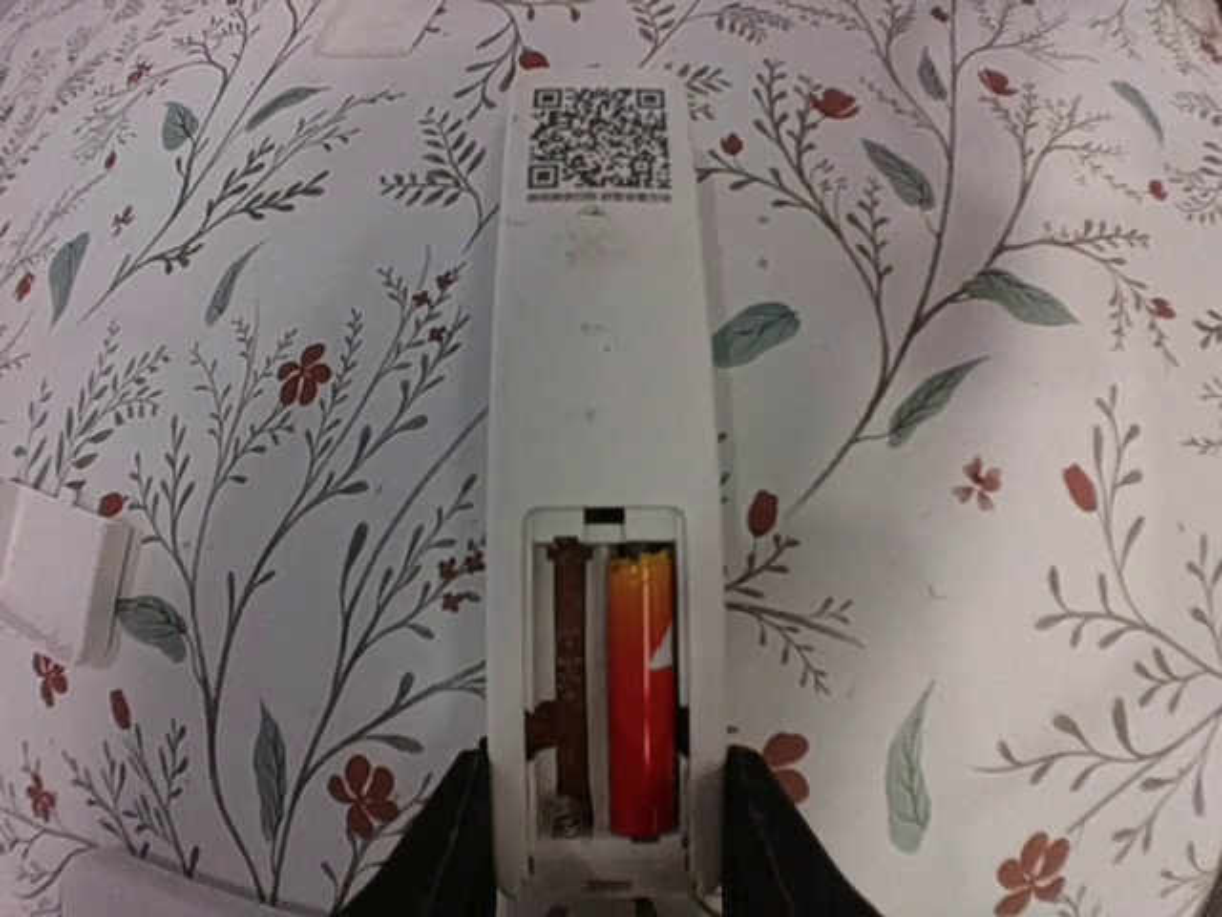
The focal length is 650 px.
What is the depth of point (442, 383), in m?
0.128
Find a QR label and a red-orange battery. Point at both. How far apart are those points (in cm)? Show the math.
QR label: at (600, 148), depth: about 10.9 cm
Red-orange battery: at (642, 686), depth: about 9.0 cm
Offset across the image: about 8.9 cm
Depth offset = 10.9 - 9.0 = 1.9 cm
Total distance = sqrt(offset across the image^2 + depth offset^2) = sqrt(8.9^2 + 1.9^2) = 9.1 cm
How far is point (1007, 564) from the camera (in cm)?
10.8
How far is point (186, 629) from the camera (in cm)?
11.8
